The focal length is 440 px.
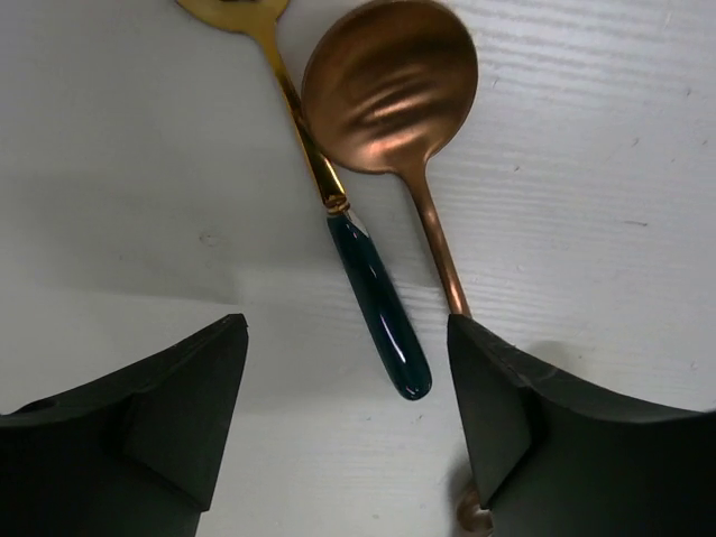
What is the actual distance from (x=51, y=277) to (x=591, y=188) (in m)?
0.185

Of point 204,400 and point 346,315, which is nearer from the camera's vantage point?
point 204,400

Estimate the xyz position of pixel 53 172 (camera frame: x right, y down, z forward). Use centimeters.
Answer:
(-9.2, -2.9, 13.3)

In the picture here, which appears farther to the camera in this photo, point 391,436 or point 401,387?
point 391,436

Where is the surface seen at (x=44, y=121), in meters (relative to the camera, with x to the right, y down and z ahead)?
(-0.090, -0.042, 0.126)

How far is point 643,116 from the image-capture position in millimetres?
136

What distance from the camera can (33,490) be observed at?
0.188 ft

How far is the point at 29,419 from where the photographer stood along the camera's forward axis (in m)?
0.064

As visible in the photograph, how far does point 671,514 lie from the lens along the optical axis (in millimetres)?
47

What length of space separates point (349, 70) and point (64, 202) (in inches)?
3.92

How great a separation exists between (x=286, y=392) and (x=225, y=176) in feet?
0.294

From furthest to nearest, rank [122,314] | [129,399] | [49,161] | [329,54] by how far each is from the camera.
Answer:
[122,314]
[49,161]
[329,54]
[129,399]

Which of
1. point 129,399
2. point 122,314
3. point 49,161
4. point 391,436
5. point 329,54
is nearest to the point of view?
point 129,399

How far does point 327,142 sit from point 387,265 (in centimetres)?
5.2

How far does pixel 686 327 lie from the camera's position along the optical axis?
0.175 m

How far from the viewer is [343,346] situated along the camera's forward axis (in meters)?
0.169

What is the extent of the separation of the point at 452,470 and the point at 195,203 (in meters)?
0.164

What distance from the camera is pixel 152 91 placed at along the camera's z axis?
0.125 metres

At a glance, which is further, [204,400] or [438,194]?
[438,194]

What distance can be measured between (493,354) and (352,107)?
6.9 cm

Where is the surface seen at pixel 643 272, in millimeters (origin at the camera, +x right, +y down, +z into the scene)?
(107, 2, 163)

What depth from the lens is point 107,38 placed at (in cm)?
11.8

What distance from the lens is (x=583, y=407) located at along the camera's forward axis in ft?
0.223
